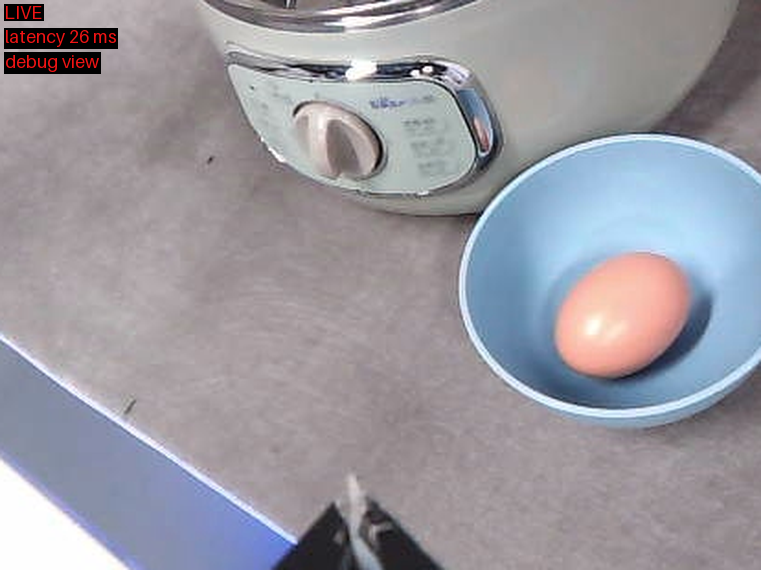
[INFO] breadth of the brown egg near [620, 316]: 57mm.
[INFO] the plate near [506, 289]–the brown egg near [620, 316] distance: 51mm.
